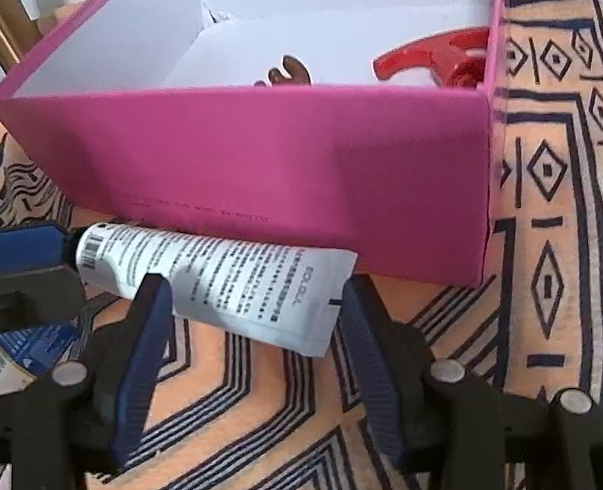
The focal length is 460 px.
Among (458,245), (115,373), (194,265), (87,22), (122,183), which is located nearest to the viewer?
(115,373)

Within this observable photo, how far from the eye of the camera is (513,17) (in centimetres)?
28.4

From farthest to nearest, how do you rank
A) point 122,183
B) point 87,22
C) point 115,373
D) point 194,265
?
1. point 87,22
2. point 122,183
3. point 194,265
4. point 115,373

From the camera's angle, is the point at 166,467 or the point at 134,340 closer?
the point at 134,340

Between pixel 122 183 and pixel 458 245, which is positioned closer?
pixel 458 245

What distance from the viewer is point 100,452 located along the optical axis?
66mm

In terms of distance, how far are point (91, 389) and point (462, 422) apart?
6.5 cm

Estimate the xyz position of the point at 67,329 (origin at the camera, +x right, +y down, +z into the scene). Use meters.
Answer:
(-0.126, 0.051, 0.225)

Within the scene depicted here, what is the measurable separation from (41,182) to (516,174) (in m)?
0.359

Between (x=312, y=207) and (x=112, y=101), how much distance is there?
0.306ft

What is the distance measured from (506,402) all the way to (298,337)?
6.2cm

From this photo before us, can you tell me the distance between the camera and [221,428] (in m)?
0.180

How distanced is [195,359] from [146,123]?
10.9 centimetres

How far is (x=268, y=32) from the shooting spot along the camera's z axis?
365 mm

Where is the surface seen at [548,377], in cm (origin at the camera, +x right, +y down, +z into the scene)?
(9.5, 5.4, 15.3)

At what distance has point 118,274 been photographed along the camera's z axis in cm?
14.1

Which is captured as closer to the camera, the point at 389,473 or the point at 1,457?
the point at 1,457

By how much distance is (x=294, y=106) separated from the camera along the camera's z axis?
0.135 m

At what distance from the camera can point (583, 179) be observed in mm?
195

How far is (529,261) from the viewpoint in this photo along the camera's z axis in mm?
185

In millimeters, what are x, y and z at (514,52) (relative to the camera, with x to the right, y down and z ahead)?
(147, -123, 263)

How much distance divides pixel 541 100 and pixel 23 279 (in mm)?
275

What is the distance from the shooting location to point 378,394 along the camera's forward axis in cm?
8.7
